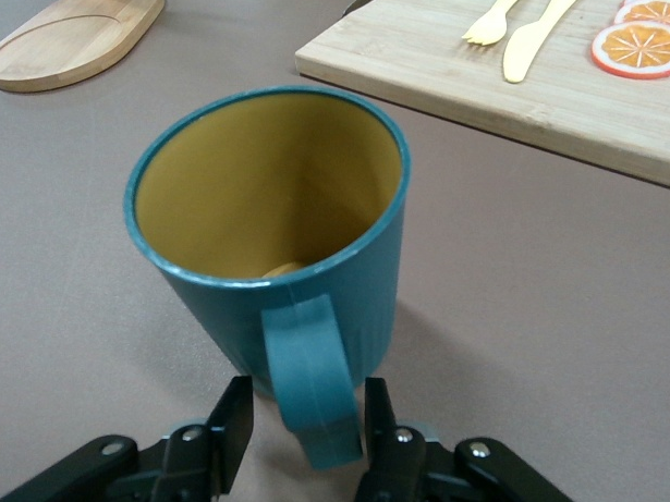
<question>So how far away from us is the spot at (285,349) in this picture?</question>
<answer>9.9 centimeters</answer>
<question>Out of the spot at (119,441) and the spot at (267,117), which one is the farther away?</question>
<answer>The spot at (267,117)</answer>
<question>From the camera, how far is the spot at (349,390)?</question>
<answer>9.7 centimeters</answer>
